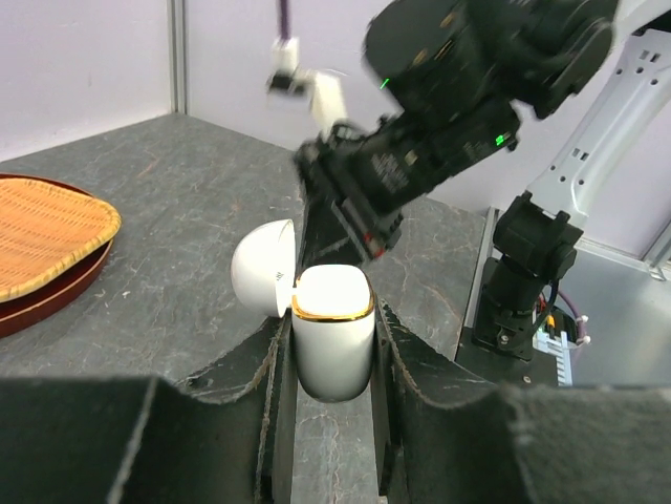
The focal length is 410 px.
[request] Determine whether the spot at pixel x=356, y=439 is positioned farther from the camera than the spot at pixel x=70, y=74. Write 1 for yes and 0 for no.
[reply] 0
[request] From the camera, how far is the spot at pixel x=531, y=166 in m? Number only.
[reply] 0.737
[request] The spot at pixel x=466, y=462 is it farther from camera than the spot at pixel x=69, y=46? Write 1 for yes and 0 for no.
[reply] 0
[request] Depth to the spot at pixel x=151, y=265, please. I need it in m. Number only.
[reply] 0.486
[request] Distance of the spot at pixel x=397, y=140 from the lens in m? Number only.
[reply] 0.273
